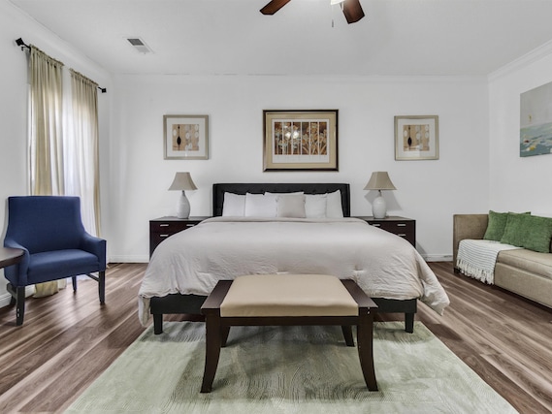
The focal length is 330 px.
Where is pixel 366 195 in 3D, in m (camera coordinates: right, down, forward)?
(1.34, -0.17, 4.88)

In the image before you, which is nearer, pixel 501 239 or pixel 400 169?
pixel 501 239

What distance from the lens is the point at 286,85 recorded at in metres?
4.84

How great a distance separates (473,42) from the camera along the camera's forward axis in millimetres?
3698

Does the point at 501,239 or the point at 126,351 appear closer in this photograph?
the point at 126,351

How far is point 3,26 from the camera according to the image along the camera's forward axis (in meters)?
3.04

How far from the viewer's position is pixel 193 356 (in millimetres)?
2056

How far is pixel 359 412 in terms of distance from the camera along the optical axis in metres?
1.49

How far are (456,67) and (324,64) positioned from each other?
1818 millimetres

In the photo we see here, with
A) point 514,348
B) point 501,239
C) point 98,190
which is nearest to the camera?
point 514,348

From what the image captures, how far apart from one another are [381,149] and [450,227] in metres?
1.55

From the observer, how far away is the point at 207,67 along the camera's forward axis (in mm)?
4520

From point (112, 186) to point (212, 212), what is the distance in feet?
5.04

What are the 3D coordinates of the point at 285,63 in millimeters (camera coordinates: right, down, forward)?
(130, -1886, 4365)

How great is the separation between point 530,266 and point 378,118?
2778mm

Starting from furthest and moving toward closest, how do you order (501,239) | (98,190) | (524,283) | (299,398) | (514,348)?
(98,190), (501,239), (524,283), (514,348), (299,398)

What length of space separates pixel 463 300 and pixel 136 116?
15.5ft

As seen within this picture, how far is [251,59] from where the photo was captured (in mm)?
4241

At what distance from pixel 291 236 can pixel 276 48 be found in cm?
249

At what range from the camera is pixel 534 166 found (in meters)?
4.00

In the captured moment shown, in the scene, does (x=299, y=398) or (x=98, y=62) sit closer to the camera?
(x=299, y=398)

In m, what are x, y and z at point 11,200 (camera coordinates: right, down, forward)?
(-2.33, -0.06, 2.99)

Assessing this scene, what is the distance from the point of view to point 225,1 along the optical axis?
9.68ft
